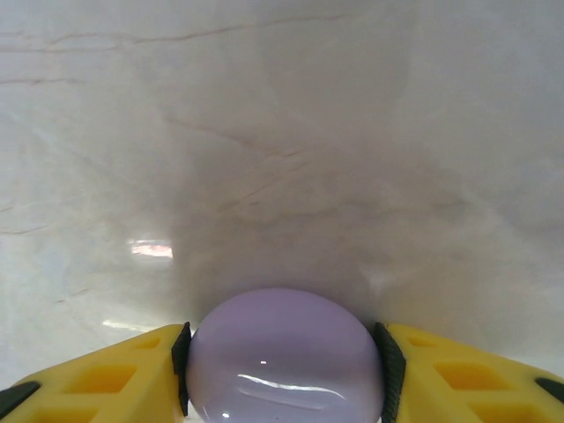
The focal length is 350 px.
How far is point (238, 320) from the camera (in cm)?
7.9
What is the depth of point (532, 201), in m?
0.07
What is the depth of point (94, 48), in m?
0.07
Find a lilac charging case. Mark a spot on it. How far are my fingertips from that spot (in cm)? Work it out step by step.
Where the fingertips would meet: at (283, 343), depth: about 9.3 cm
Lilac charging case: at (278, 356), depth: about 7.6 cm
Ahead = object depth - fingertip depth = 7.6 - 9.3 = -1.7 cm
Right of the fingertips: about -0.1 cm
Down from the fingertips: about -0.4 cm
Straight-line distance = sqrt(ahead^2 + right^2 + down^2) = sqrt((-1.7)^2 + (-0.1)^2 + (-0.4)^2) = 1.7 cm
